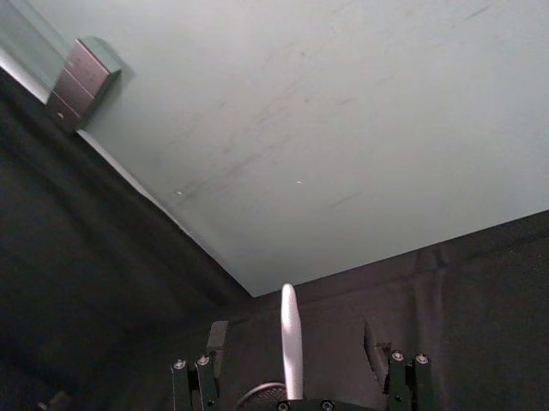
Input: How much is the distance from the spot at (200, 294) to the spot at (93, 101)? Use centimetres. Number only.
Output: 60.3
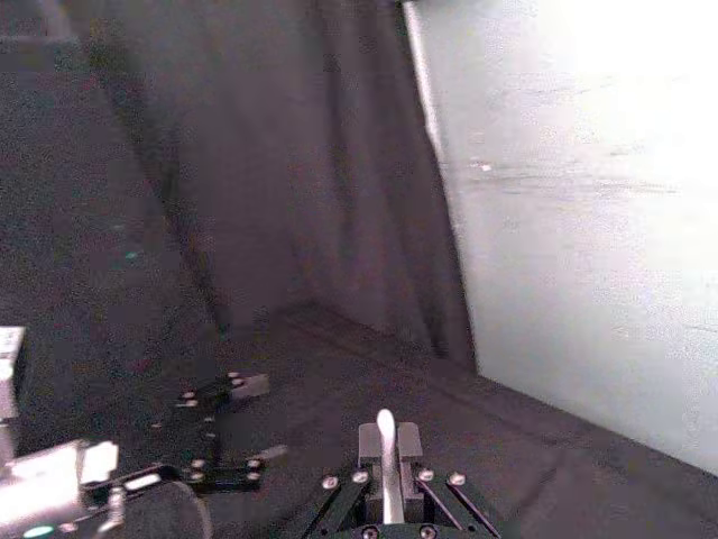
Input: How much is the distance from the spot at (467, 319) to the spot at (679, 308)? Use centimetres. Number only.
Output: 38.9
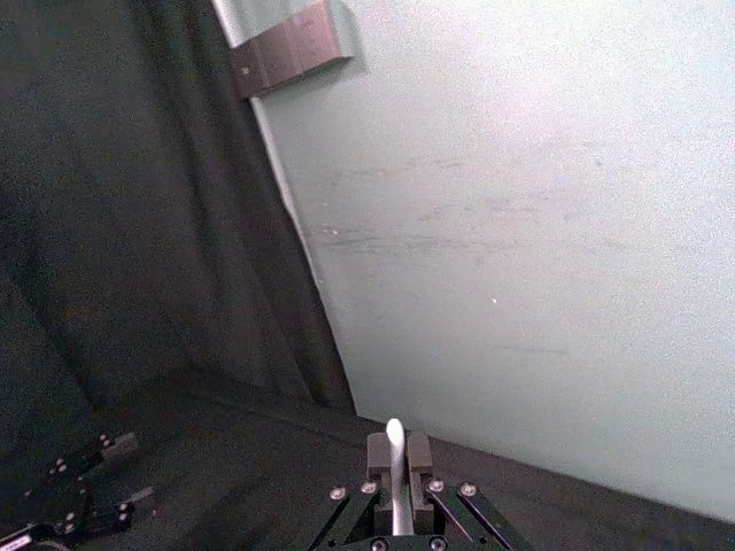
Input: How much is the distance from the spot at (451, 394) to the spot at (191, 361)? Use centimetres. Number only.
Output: 55.1
